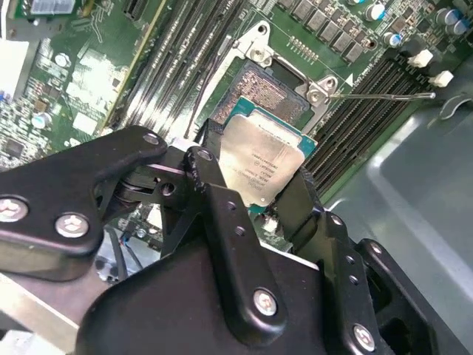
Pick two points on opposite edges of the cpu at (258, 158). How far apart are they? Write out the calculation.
True span ≈ 4.3 cm
Edges: (221, 135), (290, 179)
Apparent span = sqrt((290 - 221)^2 + (179 - 135)^2) = 82 px
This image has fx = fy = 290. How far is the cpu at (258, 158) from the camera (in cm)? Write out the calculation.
Distance = focal length * true span / apparent span = 290 * 4.3 / 82 = 15.2 cm
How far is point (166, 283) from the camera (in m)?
0.06
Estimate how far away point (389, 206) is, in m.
0.19
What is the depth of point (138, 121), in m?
0.20
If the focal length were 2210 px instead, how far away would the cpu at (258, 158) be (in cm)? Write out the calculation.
Distance = focal length * true span / apparent span = 2210 * 4.3 / 82 = 115.9 cm
